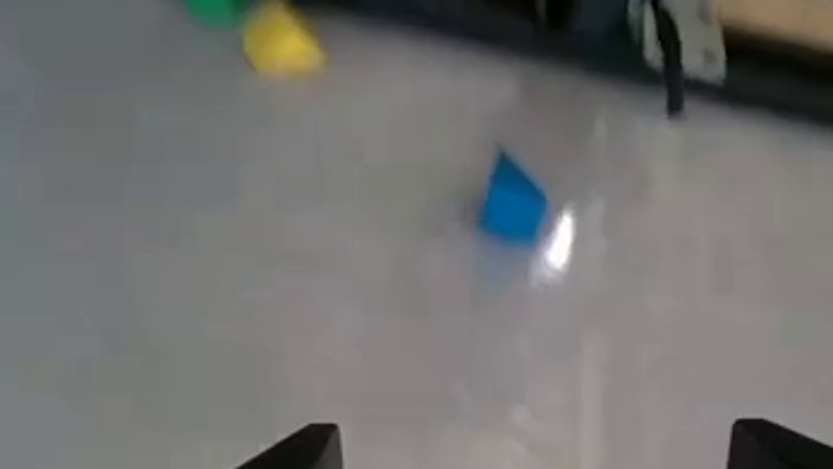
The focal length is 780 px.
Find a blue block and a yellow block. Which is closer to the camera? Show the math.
Blue block: pixel (511, 216), depth ≈ 36.4 cm
Yellow block: pixel (283, 49), depth ≈ 42.4 cm
Comparison: 36.4 < 42.4
Answer: blue block
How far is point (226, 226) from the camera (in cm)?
35.3
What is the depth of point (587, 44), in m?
0.47
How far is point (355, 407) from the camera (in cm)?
30.5
